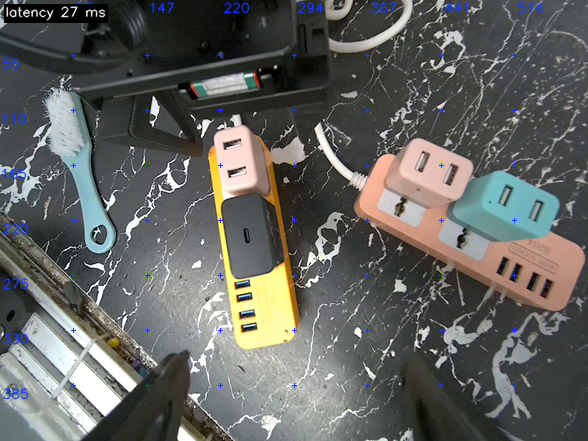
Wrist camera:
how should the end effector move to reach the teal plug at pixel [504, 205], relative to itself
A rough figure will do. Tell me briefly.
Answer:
Approximately 12cm to the right, 2cm up and 8cm forward.
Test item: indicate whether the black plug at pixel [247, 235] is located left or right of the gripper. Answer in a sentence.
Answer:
It's left for the black plug at pixel [247, 235].
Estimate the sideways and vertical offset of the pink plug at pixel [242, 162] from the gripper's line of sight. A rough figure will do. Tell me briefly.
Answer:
4cm to the left and 3cm up, roughly.
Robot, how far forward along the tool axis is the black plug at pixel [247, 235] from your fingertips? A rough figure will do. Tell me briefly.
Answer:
The black plug at pixel [247, 235]: 9cm.
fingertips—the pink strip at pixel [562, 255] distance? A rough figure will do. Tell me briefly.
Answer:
22cm in a straight line.
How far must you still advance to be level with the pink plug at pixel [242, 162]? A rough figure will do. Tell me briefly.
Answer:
11cm forward.
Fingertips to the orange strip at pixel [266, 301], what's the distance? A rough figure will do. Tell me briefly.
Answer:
About 12cm from the orange strip at pixel [266, 301].
